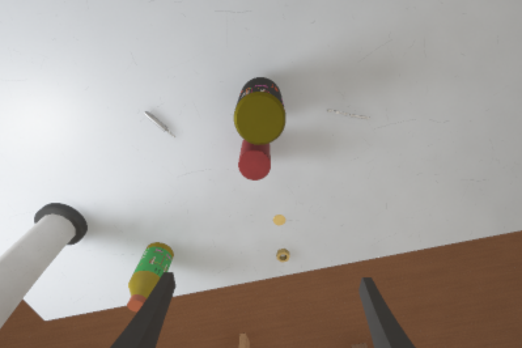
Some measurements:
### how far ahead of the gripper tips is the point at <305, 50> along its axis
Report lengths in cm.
41.0

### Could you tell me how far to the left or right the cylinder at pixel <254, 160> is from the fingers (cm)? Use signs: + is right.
-2.5

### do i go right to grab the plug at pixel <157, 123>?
no

